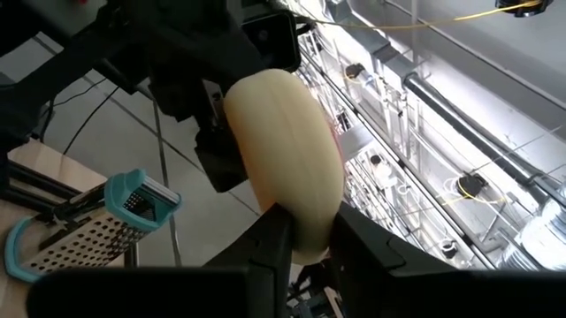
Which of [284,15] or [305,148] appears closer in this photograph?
[305,148]

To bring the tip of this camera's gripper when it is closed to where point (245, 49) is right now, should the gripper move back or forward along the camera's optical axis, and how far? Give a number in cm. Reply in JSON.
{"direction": "forward", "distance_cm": 2.7}

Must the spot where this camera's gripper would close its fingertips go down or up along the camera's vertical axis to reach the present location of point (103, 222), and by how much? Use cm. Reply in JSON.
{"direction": "down", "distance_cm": 8.1}

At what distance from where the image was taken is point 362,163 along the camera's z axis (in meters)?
5.861

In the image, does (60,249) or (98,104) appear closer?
(60,249)

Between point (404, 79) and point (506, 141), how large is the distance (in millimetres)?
1387

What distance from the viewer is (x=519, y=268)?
3.450 metres

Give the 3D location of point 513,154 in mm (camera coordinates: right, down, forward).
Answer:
(2414, -65, 3014)

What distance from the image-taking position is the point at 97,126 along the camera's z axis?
2522 millimetres

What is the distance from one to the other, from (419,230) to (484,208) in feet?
5.229

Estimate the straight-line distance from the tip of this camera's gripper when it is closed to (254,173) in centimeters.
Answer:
2.7

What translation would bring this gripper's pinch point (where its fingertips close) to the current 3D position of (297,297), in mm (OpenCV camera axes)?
(165, 1714, 3536)

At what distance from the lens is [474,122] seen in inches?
131.32

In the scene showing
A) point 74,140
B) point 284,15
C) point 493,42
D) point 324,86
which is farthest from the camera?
point 324,86

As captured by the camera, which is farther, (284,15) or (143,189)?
(143,189)

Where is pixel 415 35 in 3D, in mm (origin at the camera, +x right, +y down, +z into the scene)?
(1610, -1526, 3517)

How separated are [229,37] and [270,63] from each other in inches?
4.16

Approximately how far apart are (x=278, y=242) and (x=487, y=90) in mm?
3628

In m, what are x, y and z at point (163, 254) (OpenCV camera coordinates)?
(-0.985, 0.773, 2.354)

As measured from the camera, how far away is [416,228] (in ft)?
17.441

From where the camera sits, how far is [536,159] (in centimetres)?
284.1

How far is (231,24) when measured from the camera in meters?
0.141

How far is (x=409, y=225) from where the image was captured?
539.2cm

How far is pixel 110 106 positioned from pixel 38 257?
2865 mm

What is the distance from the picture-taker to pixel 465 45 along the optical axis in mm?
2877

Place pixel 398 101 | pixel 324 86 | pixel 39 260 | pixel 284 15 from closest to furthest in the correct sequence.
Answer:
1. pixel 284 15
2. pixel 39 260
3. pixel 398 101
4. pixel 324 86

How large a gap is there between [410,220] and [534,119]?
10.211ft
